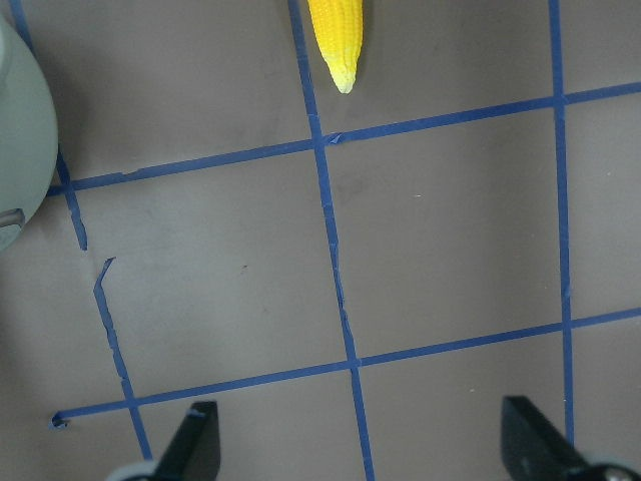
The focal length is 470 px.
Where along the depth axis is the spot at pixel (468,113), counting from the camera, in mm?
446 mm
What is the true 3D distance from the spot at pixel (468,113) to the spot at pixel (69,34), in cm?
37.1 cm
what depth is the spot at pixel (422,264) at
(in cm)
48.2 cm
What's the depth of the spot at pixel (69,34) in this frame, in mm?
411 mm
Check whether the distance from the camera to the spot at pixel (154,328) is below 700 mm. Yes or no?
Yes
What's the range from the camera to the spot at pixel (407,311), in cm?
49.4 cm
